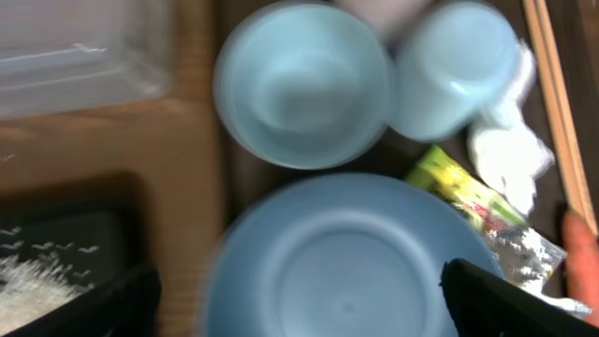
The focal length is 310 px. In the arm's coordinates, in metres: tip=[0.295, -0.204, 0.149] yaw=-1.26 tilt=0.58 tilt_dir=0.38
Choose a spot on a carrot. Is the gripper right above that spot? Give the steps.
Carrot: at (581, 246)
Where the gripper would land: (308, 233)
Gap right in the picture ≈ 0.199 m
Gap up in the picture ≈ -0.004 m
Picture right, in the arm's axes = (cos(yaw), sin(yaw)) = (cos(-1.26), sin(-1.26)) = (0.306, -0.952)
Picture up, in the arm's axes = (-sin(yaw), cos(yaw)) = (0.952, 0.306)
Move = gap right × picture right + gap up × picture up = 0.199 × (0.306, -0.952) + (-0.004) × (0.952, 0.306) = (0.057, -0.191) m
Target = tip + move = (0.295, -0.204) + (0.057, -0.191) = (0.352, -0.395) m
Distance to move = √(0.057² + (-0.191)²) = 0.199 m
Lined up (within 0.02 m)? 0.199 ≥ 0.02, so no
